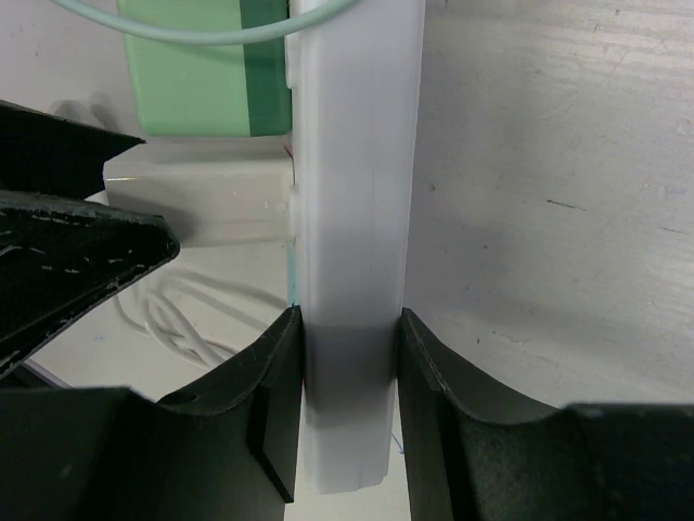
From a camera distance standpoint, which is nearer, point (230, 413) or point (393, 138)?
point (230, 413)

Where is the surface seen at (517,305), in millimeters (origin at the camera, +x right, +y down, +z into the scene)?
(65, 15, 170)

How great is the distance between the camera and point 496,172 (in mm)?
158

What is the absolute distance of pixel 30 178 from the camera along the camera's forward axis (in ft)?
0.581

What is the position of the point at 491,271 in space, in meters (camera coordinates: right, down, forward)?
(0.054, 0.002, 0.171)

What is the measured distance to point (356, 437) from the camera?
0.142 meters

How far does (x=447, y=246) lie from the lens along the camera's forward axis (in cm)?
17.6

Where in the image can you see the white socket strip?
[352, 195]

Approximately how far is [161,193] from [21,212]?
3.5 cm

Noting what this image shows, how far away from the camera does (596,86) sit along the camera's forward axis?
0.442 ft

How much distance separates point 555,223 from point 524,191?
0.052 ft

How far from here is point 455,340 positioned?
188mm

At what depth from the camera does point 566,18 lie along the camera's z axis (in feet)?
0.435

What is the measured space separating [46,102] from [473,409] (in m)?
0.333

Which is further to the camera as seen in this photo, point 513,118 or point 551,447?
point 513,118

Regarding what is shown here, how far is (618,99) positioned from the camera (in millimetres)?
133

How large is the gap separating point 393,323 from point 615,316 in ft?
0.283

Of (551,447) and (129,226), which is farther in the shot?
(129,226)
